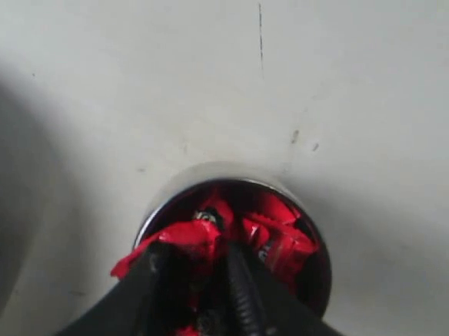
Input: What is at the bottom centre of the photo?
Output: A round metal container
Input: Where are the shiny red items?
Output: In the round container
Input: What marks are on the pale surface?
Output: It has a thin dark line near the top and a few small dark specks.
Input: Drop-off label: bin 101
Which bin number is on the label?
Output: The label says bin 101.
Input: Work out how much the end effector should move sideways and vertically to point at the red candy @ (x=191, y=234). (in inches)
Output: Left 0.1 inches / up 0.4 inches
